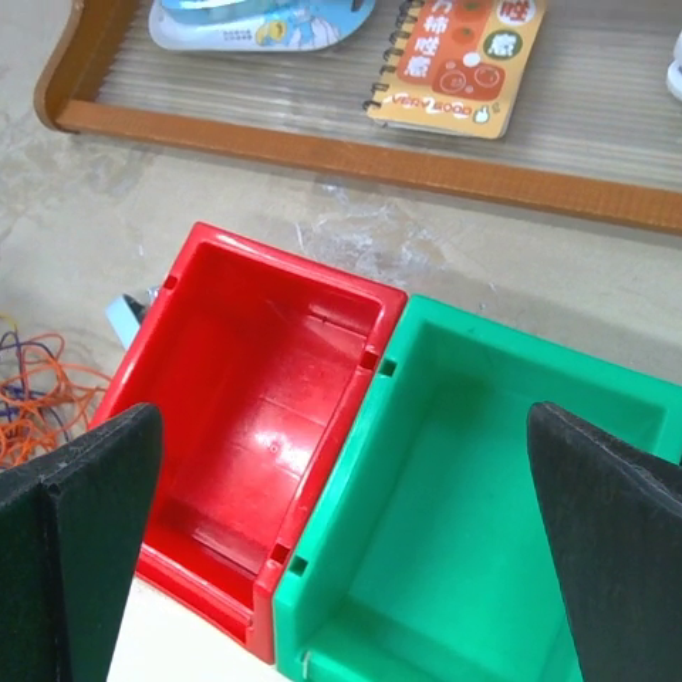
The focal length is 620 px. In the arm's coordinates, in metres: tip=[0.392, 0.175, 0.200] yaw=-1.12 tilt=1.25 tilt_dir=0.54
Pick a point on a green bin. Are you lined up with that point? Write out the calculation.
Green bin: at (475, 455)
Going straight down, the gripper lands at: (446, 497)
Gap right in the image ≈ 0.016 m
Gap up in the image ≈ 0.021 m
Image right, in the arm's axes = (cos(yaw), sin(yaw)) = (cos(-1.12), sin(-1.12)) = (0.436, -0.900)
Image up, in the arm's axes = (-sin(yaw), cos(yaw)) = (0.900, 0.436)
Move = gap right × image right + gap up × image up = 0.016 × (0.436, -0.900) + 0.021 × (0.900, 0.436) = (0.026, -0.005) m
Goal = tip + move = (0.392, 0.175) + (0.026, -0.005) = (0.418, 0.170) m
Length of the move = √(0.026² + (-0.005)²) = 0.026 m
Lined up (within 0.02 m)? 0.026 ≥ 0.02, so no
